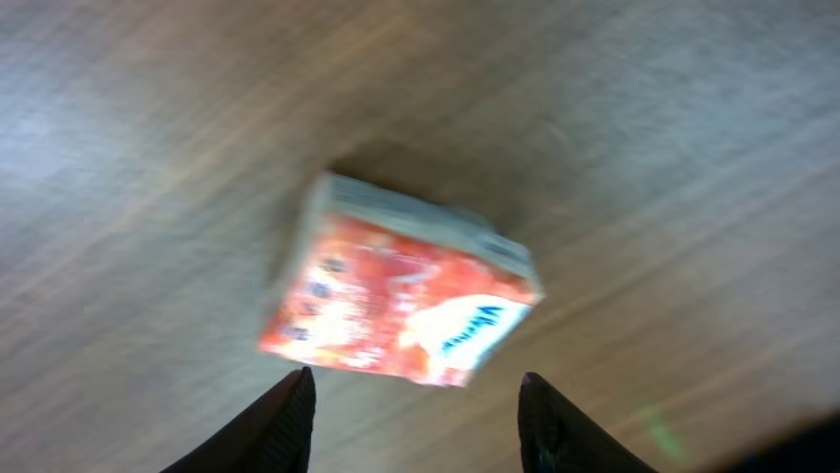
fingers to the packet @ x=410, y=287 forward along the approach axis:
2.7 cm.
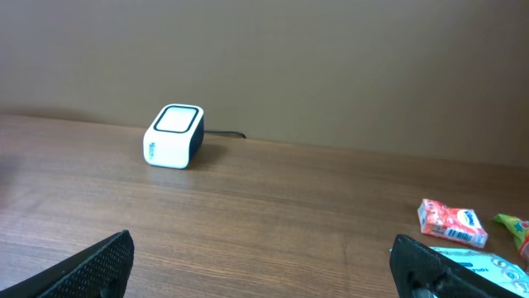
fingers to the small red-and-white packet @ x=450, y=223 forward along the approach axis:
21.8 cm.
